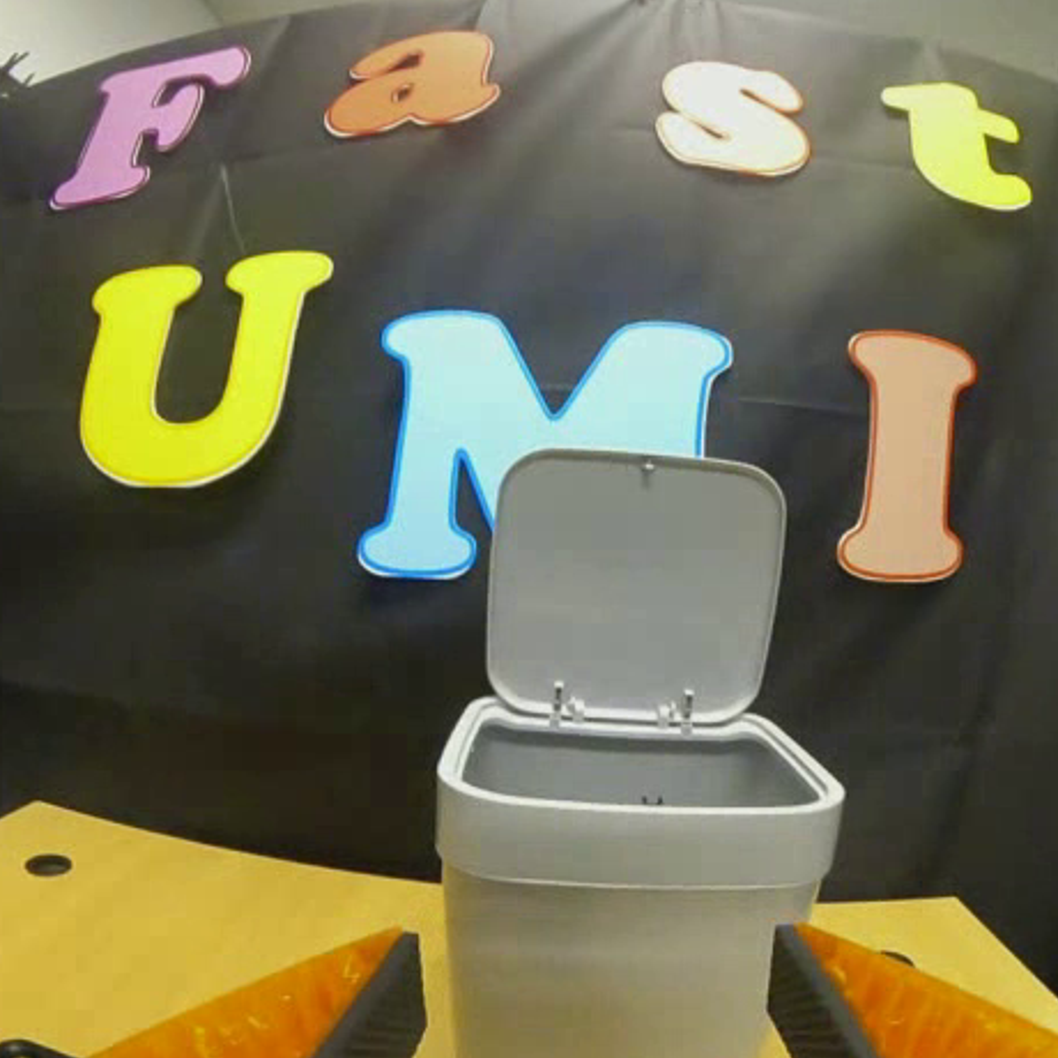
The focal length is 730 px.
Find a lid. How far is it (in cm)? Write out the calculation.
Location: (638, 539)
Edges: (488, 576), (773, 598)
Size in pixels = √((773 − 488)² + (598 − 576)²) = 286 px
True size ≈ 18.9 cm
Distance from the camera = focal length × true size ÷ size in pixels = 730 × 18.9 ÷ 286 = 48.2 cm
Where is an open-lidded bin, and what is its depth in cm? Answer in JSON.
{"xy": [617, 918], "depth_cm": 31.0}
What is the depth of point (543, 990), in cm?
32.1
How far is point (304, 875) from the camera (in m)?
0.708
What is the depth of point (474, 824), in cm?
30.7
